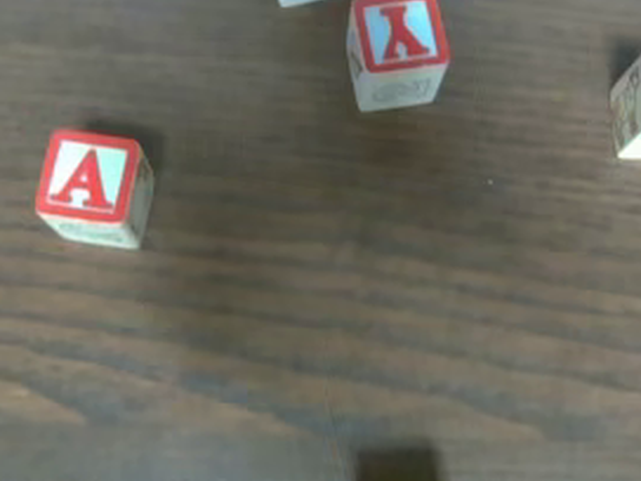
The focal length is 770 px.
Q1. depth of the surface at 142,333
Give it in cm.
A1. 27.0 centimeters

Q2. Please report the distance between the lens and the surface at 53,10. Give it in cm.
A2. 30.3 centimeters

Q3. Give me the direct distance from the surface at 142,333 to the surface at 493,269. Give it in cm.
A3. 12.9 centimeters

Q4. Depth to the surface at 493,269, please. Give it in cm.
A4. 28.2 centimeters

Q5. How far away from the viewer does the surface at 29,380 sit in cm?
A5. 26.4 centimeters

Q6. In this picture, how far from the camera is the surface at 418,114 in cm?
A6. 29.7 centimeters

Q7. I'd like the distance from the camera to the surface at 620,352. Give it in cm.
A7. 27.5 centimeters

